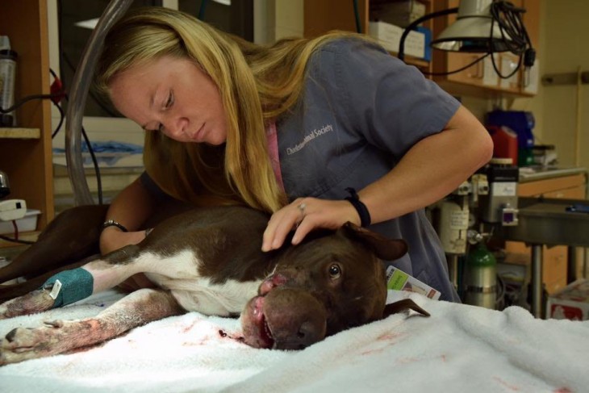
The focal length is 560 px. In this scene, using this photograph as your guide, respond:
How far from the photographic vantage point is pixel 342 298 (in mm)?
1153

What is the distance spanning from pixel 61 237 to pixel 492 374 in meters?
1.33

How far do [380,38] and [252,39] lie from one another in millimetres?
774

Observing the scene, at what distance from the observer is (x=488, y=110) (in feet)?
19.5

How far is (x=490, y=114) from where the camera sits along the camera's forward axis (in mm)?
5688

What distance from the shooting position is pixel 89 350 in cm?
99

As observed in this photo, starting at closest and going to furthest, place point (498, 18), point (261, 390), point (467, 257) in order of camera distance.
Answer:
point (261, 390) < point (498, 18) < point (467, 257)

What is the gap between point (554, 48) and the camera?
6.57 metres

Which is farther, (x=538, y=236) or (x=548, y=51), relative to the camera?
(x=548, y=51)

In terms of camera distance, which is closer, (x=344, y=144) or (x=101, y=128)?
(x=344, y=144)

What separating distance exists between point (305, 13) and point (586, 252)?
2.51 metres

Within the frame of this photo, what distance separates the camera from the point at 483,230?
2.65 metres

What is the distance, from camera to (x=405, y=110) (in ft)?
4.53

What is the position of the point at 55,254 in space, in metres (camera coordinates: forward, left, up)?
(1.70, 0.72, -0.18)

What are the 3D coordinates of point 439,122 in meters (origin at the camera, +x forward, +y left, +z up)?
(1.37, -0.35, 0.18)

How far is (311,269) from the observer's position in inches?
46.1

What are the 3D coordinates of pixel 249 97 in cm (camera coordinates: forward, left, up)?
(140, 11, 25)

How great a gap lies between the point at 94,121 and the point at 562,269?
13.8 ft

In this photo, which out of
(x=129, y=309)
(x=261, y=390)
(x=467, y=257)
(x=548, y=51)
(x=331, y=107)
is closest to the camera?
(x=261, y=390)

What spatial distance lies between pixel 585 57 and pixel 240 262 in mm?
6290

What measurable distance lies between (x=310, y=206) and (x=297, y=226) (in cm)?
5

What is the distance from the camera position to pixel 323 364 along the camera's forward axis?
89 cm

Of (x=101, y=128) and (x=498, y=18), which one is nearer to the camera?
(x=498, y=18)
